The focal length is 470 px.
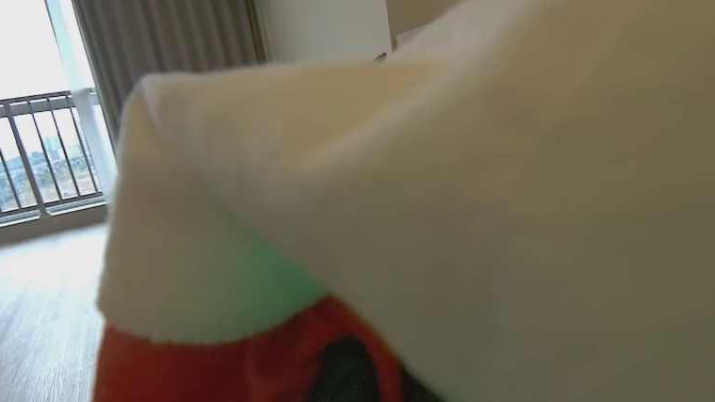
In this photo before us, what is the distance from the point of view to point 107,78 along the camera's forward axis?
3.141 metres

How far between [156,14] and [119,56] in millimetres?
377

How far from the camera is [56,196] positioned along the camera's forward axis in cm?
322.9

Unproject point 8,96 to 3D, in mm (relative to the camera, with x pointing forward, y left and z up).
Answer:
(3021, 2188, 657)

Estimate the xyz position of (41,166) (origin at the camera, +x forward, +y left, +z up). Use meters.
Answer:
(3.164, 2.069, 0.228)

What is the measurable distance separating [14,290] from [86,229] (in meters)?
1.056

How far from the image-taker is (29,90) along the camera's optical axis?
306.7 cm

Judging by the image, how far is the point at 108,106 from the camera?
10.361 ft

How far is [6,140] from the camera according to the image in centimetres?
304.7

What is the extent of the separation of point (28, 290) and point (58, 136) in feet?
4.917

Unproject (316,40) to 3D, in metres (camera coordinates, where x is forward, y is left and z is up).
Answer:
(2.783, 0.242, 0.946)

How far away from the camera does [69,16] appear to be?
309.5 centimetres

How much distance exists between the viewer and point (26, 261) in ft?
8.343

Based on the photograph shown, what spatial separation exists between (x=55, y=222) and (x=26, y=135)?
1.933ft

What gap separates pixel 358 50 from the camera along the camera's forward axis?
238.4 cm

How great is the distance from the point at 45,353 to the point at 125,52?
231.2 cm

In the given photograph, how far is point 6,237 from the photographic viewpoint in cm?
303.9
